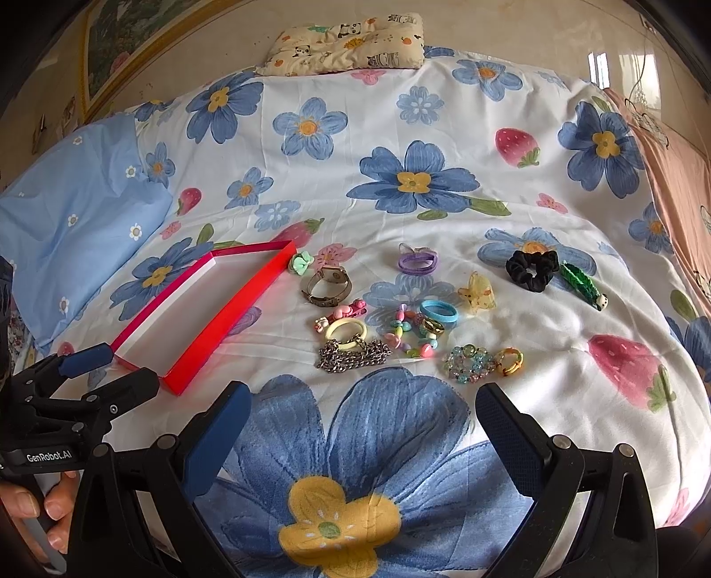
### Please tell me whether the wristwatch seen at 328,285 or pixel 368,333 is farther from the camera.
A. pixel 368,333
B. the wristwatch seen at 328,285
B

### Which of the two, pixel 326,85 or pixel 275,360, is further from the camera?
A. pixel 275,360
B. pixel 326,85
B

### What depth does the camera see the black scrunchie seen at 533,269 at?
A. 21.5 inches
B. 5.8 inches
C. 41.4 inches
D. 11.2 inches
D

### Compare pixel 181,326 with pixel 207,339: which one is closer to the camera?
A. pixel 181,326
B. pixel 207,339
B

